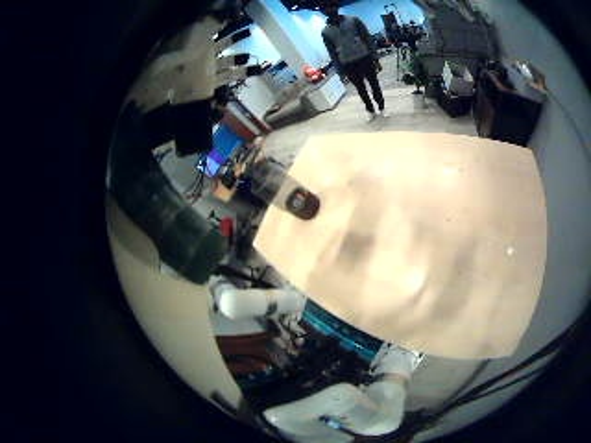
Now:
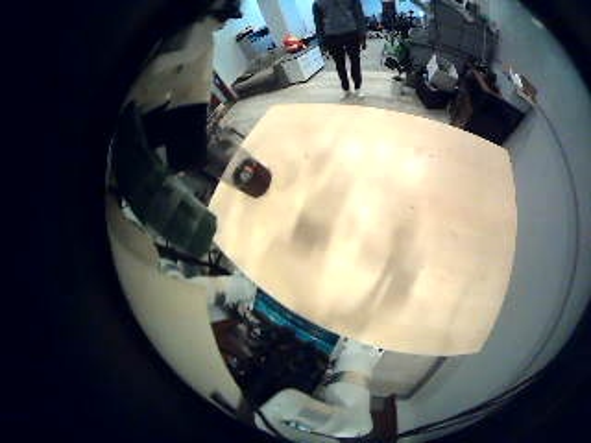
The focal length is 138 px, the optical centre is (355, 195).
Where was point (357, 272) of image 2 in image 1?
[400, 282]
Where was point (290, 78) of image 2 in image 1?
[317, 107]
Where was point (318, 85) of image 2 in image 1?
[344, 111]
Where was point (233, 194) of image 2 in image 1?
[285, 218]
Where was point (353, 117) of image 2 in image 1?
[385, 142]
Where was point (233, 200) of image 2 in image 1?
[285, 222]
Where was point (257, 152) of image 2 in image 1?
[304, 181]
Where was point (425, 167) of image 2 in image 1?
[456, 180]
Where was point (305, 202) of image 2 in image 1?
[351, 221]
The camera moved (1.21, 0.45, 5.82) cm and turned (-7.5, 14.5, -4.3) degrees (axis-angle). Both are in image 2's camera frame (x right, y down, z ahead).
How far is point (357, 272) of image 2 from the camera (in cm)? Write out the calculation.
Match in image 1: (400, 282)
Lens distortion: too large to triangulate
Depth by eye ~ 31.6 cm
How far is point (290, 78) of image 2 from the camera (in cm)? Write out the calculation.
Match in image 1: (317, 107)
Lens distortion: too large to triangulate
Depth by eye ~ 193.9 cm
